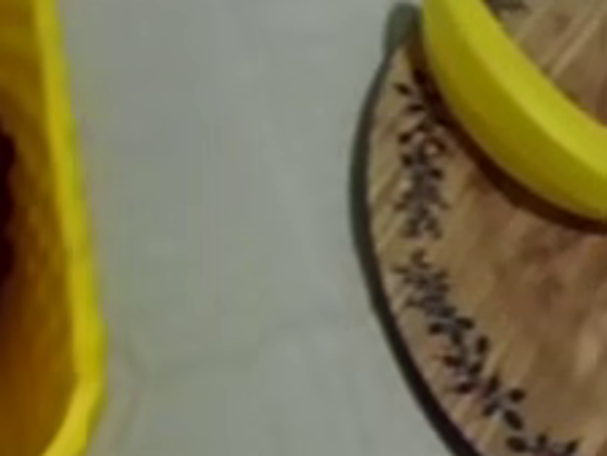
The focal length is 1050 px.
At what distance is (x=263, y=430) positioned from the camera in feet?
1.245

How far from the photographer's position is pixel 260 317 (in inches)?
15.61

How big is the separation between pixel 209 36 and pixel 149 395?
161mm

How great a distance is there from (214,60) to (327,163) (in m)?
0.068

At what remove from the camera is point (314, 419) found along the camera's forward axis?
38.2 centimetres

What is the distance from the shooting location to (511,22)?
442 millimetres

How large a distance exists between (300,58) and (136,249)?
0.113m

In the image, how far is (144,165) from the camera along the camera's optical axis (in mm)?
419

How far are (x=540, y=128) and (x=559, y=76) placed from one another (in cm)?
6.9

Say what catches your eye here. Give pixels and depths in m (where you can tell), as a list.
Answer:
- curved yellow banana [540,106]: 0.381 m
- yellow plastic basket [66,284]

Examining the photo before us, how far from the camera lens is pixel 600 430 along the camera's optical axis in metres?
0.374

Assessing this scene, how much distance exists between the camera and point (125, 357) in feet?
1.266

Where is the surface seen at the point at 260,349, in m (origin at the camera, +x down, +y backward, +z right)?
(0.046, -0.392, -0.016)

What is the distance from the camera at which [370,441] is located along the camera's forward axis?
1.247 ft

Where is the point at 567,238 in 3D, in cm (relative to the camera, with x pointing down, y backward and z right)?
(0.4, -40.8, 10.5)
